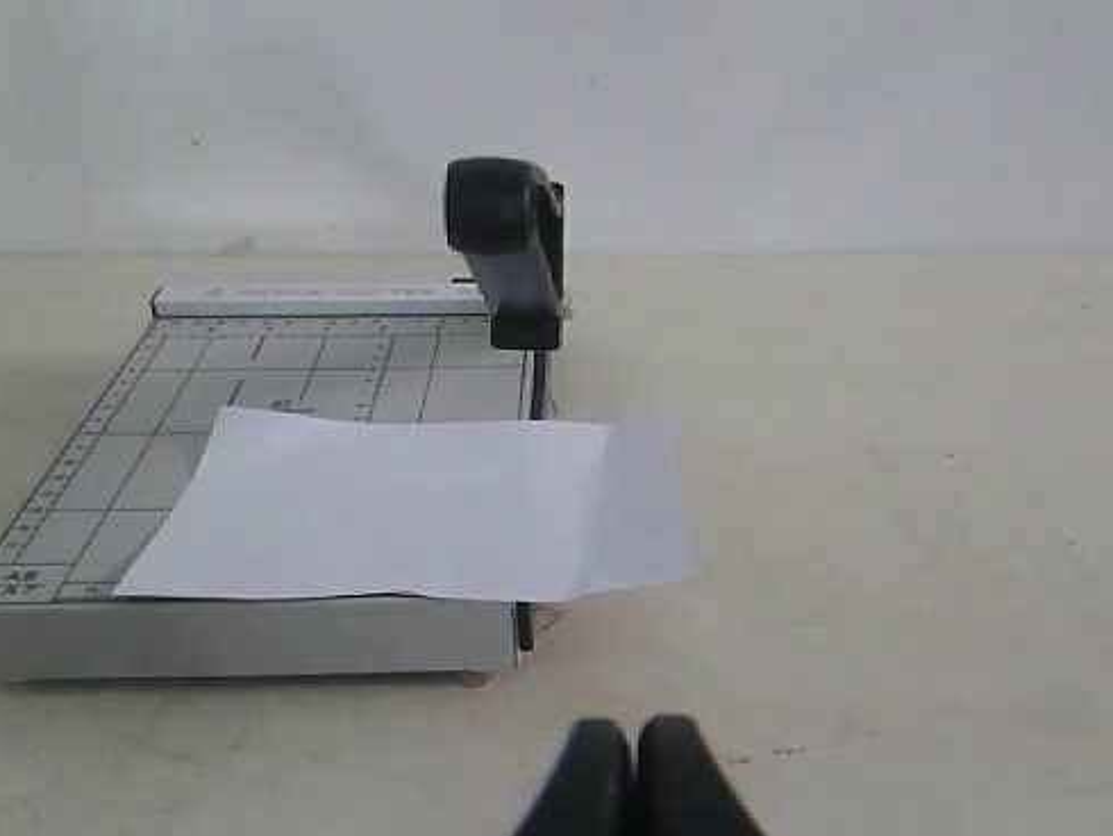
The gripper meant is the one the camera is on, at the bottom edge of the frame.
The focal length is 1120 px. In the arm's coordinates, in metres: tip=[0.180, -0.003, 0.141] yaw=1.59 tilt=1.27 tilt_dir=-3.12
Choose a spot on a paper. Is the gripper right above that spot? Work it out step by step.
Paper: at (298, 505)
Going straight down, the gripper lands: below the image
Gap right in the image: about -0.118 m
Gap up in the image: about 0.241 m
Image right, in the arm's axes = (cos(yaw), sin(yaw)) = (cos(1.59), sin(1.59)) = (-0.019, 1.000)
Image up, in the arm's axes = (-sin(yaw), cos(yaw)) = (-1.000, -0.019)
Move = gap right * image right + gap up * image up = -0.118 * (-0.019, 1.000) + 0.241 * (-1.000, -0.019) = (-0.239, -0.123) m
Target = tip + move = (0.180, -0.003) + (-0.239, -0.123) = (-0.059, -0.126) m
Length of the move = sqrt((-0.239)^2 + (-0.123)^2) = 0.269 m
Lined up (within 0.02 m)? 0.269 >= 0.02, so no
